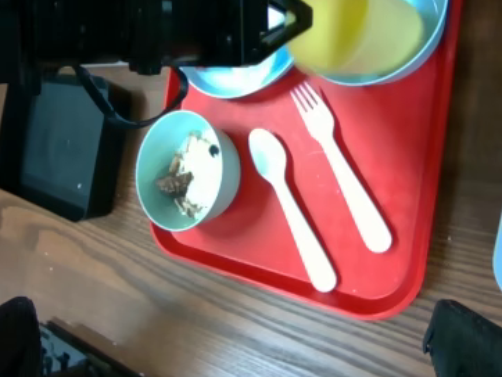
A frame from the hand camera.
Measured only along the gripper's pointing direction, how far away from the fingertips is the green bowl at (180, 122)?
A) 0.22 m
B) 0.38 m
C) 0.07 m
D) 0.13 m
B
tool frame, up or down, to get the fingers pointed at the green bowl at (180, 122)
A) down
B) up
A
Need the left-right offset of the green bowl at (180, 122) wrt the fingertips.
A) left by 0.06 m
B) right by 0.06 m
A
